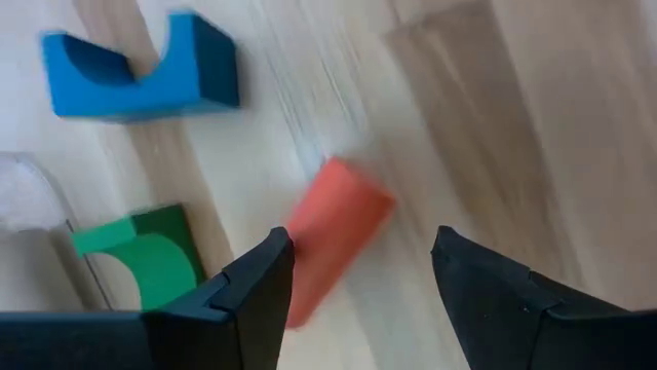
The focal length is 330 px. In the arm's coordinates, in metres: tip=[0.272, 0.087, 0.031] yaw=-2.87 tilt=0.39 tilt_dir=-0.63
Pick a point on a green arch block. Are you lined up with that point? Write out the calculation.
Green arch block: at (145, 256)
Spot straight below the gripper: (366, 241)
Error right in the image ≈ -0.092 m
Error up in the image ≈ -0.010 m
Image right, in the arm's axes = (cos(yaw), sin(yaw)) = (cos(-2.87), sin(-2.87)) = (-0.963, -0.268)
Image up, in the arm's axes = (-sin(yaw), cos(yaw)) = (0.268, -0.963)
Move = error right × image right + error up × image up = -0.092 × (-0.963, -0.268) + (-0.010) × (0.268, -0.963) = (0.086, 0.034) m
Goal = tip + move = (0.272, 0.087) + (0.086, 0.034) = (0.358, 0.121) m
Length of the move = √(0.086² + 0.034²) = 0.092 m
Lined up (within 0.02 m)? 0.092 ≥ 0.02, so no
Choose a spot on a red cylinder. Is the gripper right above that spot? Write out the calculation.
Red cylinder: at (334, 230)
Spot straight below the gripper: (366, 241)
Error right in the image ≈ -0.010 m
Error up in the image ≈ 0.005 m
Image right, in the arm's axes = (cos(yaw), sin(yaw)) = (cos(-2.87), sin(-2.87)) = (-0.963, -0.268)
Image up, in the arm's axes = (-sin(yaw), cos(yaw)) = (0.268, -0.963)
Move = error right × image right + error up × image up = -0.010 × (-0.963, -0.268) + 0.005 × (0.268, -0.963) = (0.011, -0.002) m
Goal = tip + move = (0.272, 0.087) + (0.011, -0.002) = (0.283, 0.085) m
Length of the move = √(0.011² + (-0.002)²) = 0.011 m
Lined up (within 0.02 m)? 0.011 < 0.02, so yes
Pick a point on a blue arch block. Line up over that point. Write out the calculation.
Blue arch block: at (147, 81)
Spot straight below the gripper: (366, 241)
Error right in the image ≈ -0.073 m
Error up in the image ≈ 0.056 m
Image right, in the arm's axes = (cos(yaw), sin(yaw)) = (cos(-2.87), sin(-2.87)) = (-0.963, -0.268)
Image up, in the arm's axes = (-sin(yaw), cos(yaw)) = (0.268, -0.963)
Move = error right × image right + error up × image up = -0.073 × (-0.963, -0.268) + 0.056 × (0.268, -0.963) = (0.085, -0.034) m
Goal = tip + move = (0.272, 0.087) + (0.085, -0.034) = (0.357, 0.053) m
Length of the move = √(0.085² + (-0.034)²) = 0.092 m
Lined up already (within 0.02 m)? 0.092 ≥ 0.02, so no
